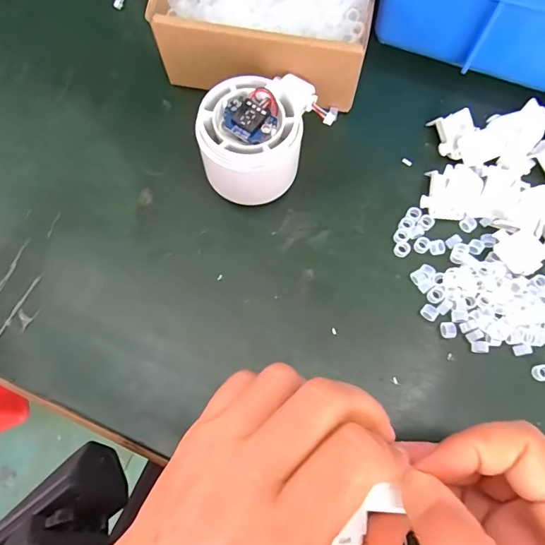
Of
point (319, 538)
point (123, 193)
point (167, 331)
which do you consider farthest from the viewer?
point (123, 193)

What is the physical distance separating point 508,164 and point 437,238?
0.247ft

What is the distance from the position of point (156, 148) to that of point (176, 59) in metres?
0.058

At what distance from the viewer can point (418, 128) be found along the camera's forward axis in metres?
0.292

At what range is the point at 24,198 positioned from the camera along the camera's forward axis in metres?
0.264

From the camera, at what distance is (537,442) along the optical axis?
0.163m

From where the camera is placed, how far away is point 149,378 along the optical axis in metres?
0.231

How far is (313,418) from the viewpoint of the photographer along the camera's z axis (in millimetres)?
152

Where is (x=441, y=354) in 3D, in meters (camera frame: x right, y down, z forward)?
(0.095, 0.046, 0.240)

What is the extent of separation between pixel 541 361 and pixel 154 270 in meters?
0.224

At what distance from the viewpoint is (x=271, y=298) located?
25.1 cm

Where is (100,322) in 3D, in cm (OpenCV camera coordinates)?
(-9.7, 2.8, 24.2)

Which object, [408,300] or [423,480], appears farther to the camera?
[408,300]

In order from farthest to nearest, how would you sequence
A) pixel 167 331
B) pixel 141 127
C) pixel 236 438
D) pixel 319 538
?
pixel 141 127
pixel 167 331
pixel 236 438
pixel 319 538

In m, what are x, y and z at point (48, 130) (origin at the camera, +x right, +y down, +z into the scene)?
(-0.147, -0.093, 0.281)

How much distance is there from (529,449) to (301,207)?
0.563 ft

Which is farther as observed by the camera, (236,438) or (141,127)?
(141,127)

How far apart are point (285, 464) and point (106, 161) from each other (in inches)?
8.57

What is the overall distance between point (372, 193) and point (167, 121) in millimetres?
149

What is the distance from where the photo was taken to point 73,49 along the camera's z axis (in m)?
0.312

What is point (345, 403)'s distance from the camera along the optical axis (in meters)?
0.155

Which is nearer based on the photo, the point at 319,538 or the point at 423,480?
the point at 319,538

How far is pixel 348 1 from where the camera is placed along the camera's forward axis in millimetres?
272
